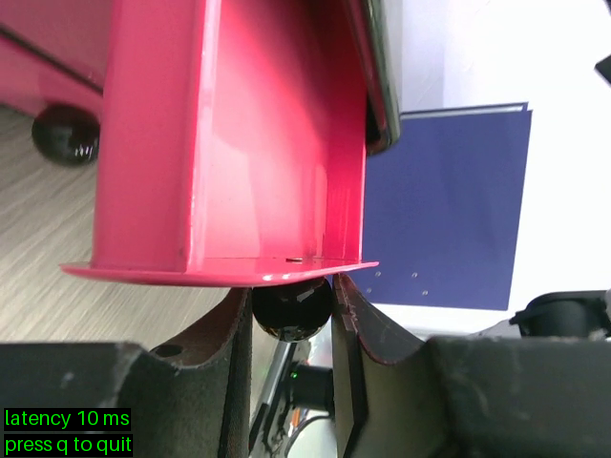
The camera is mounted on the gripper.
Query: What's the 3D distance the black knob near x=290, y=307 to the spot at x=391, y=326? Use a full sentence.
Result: distance from the black knob near x=290, y=307 to the spot at x=391, y=326 is roughly 4.3 cm
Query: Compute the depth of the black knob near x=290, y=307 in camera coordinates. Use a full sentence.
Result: The range from the camera to the black knob near x=290, y=307 is 12.4 cm.
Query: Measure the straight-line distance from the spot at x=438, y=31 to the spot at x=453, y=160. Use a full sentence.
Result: The spot at x=438, y=31 and the spot at x=453, y=160 sit about 19.0 cm from each other.
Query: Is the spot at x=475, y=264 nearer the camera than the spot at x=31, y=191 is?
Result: No
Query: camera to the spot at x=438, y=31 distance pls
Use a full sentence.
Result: The spot at x=438, y=31 lies at roughly 50.4 cm from the camera.
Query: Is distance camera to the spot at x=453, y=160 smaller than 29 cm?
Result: No
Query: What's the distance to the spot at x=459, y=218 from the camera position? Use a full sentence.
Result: From the look of it, the spot at x=459, y=218 is 49.5 cm from the camera.
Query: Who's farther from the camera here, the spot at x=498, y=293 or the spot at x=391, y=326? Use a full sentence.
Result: Of the spot at x=498, y=293 and the spot at x=391, y=326, the more distant from the viewpoint is the spot at x=498, y=293.
